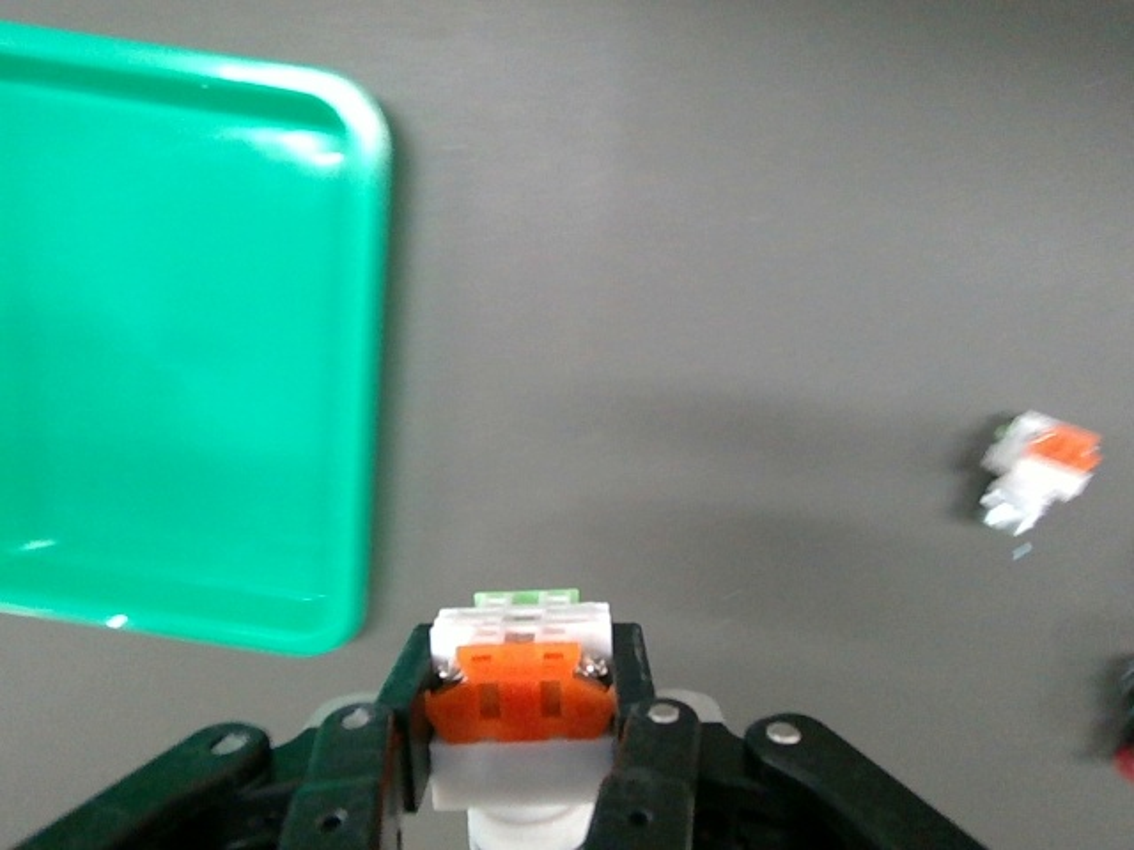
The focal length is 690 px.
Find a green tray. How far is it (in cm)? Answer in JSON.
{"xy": [195, 199], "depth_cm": 37.6}
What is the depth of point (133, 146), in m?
0.371
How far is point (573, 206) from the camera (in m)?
0.368
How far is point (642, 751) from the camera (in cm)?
10.5
